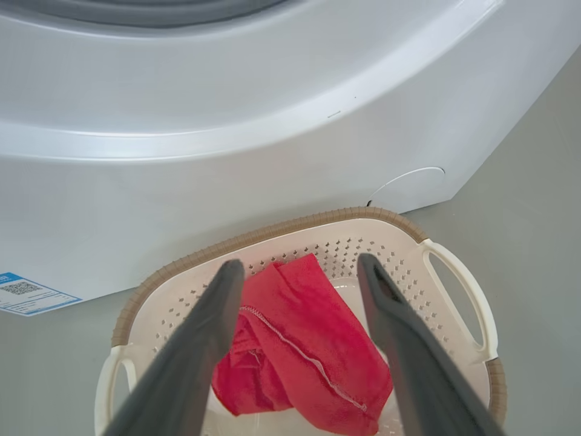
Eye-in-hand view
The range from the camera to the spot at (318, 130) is 22 centimetres.
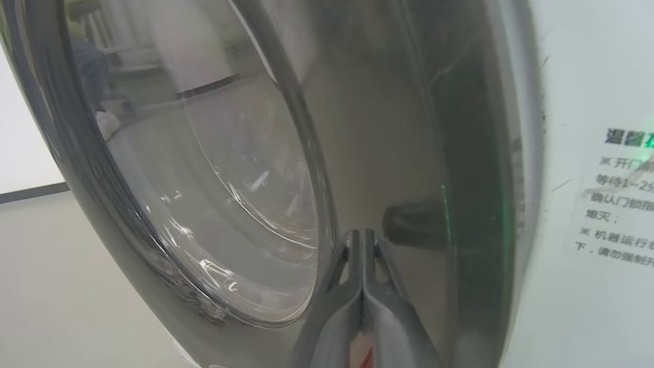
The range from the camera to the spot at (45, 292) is 86 centimetres.
